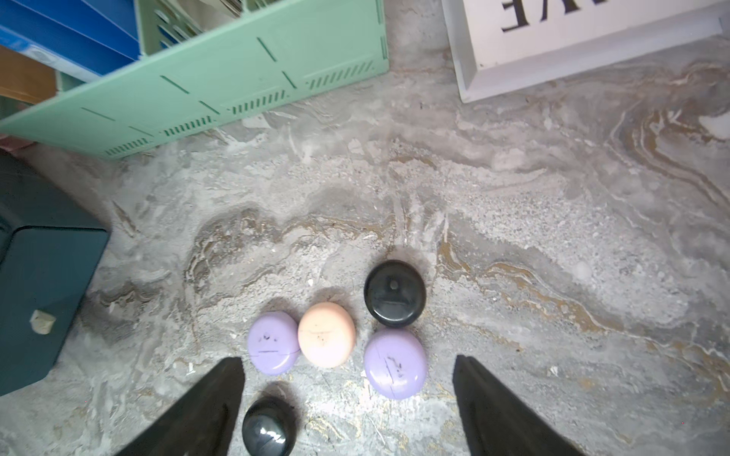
How far forward until the jaws are level with the black case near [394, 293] in centimeters? Answer in a sentence.

I'd say 9.3 cm.

I need to center on the black case. Shift left or right? Answer in a sentence.

For the black case, it's right.

